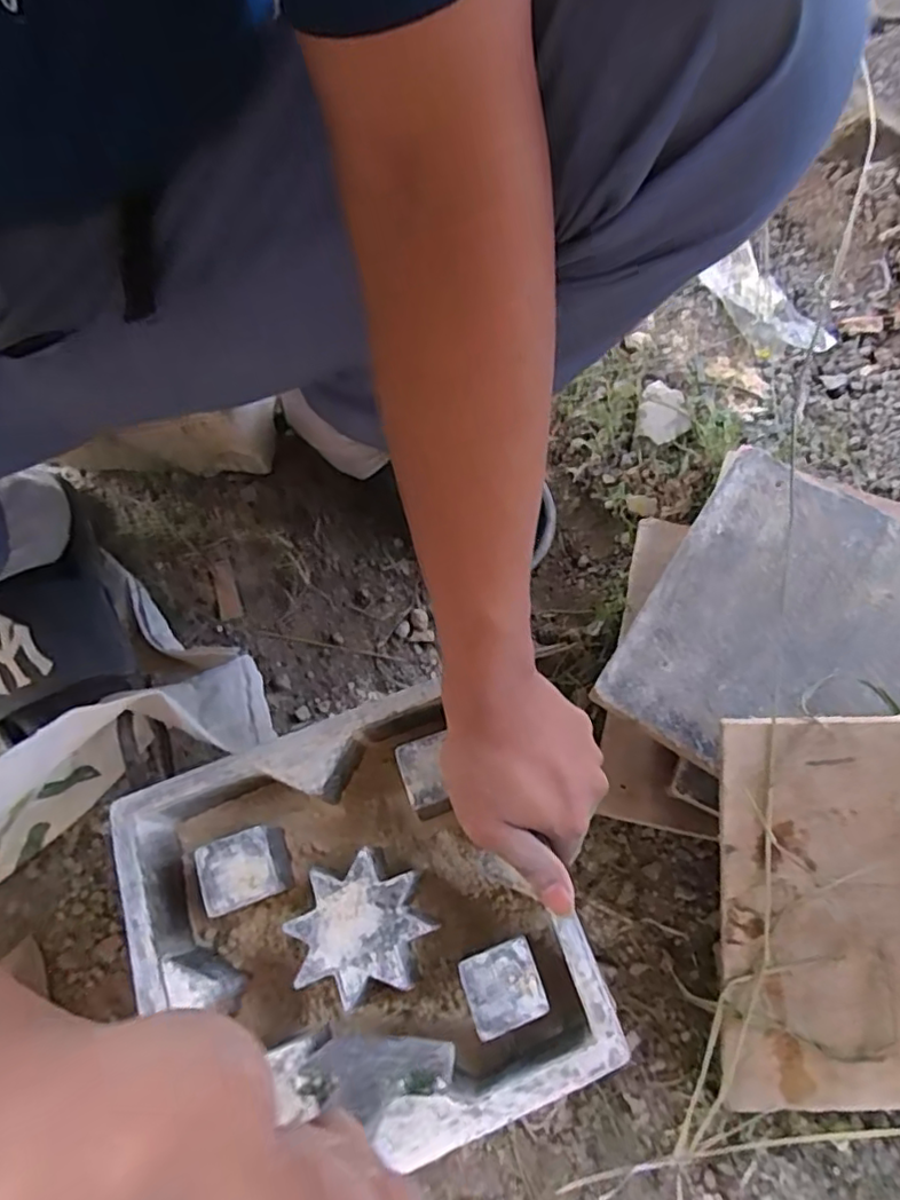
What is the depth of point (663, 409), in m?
0.62
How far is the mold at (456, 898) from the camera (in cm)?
39.0
